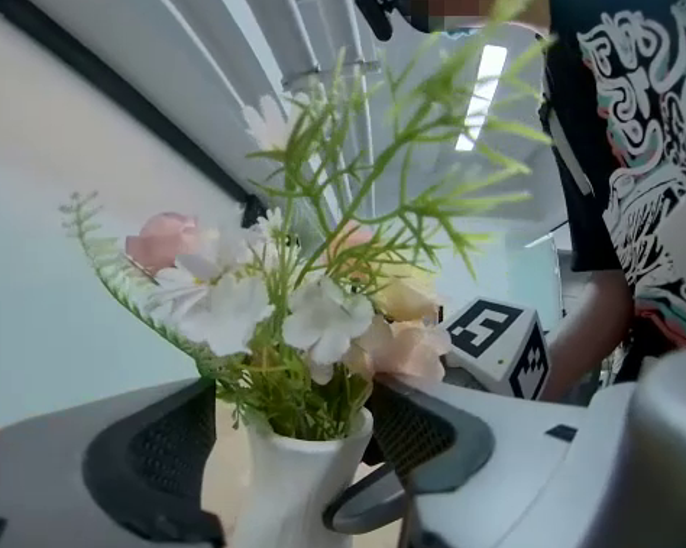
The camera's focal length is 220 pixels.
depth of the point at [242, 184]
123 centimeters
depth of the point at [246, 174]
113 centimeters
depth of the point at [148, 151]
64 centimeters
